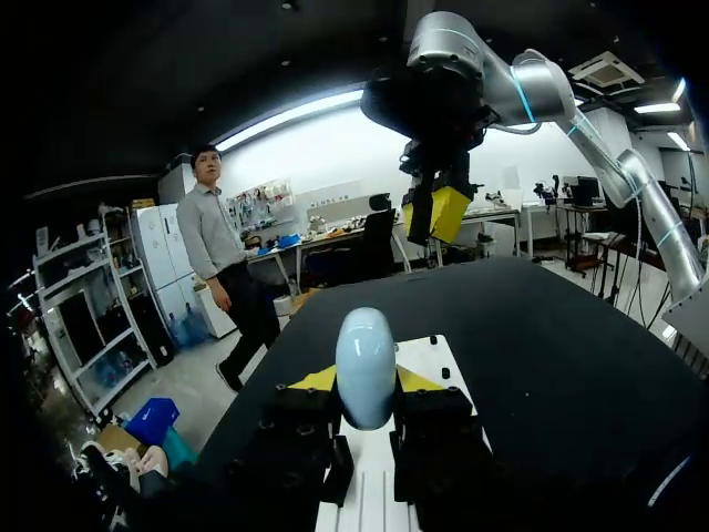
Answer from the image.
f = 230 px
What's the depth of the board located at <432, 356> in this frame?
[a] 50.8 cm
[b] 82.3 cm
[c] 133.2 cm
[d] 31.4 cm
[d]
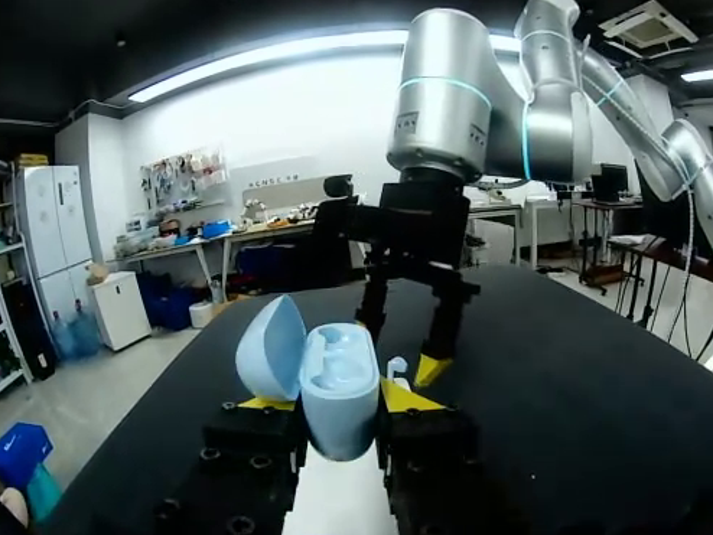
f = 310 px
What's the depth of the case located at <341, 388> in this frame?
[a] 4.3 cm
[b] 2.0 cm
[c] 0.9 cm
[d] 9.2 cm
[d]
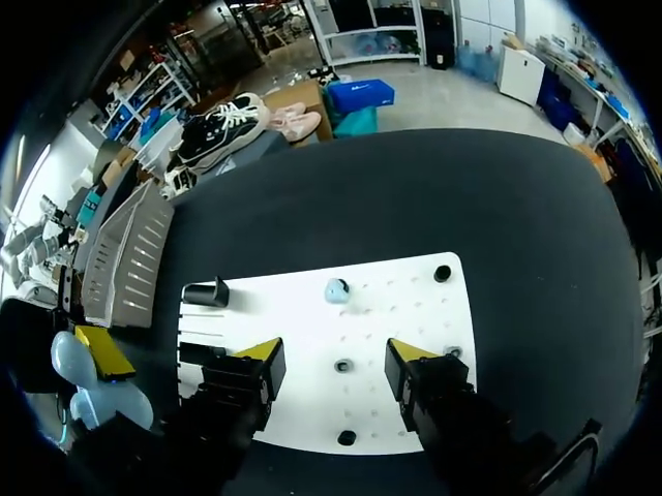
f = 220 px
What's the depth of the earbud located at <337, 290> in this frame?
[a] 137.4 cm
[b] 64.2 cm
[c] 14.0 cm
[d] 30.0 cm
[c]
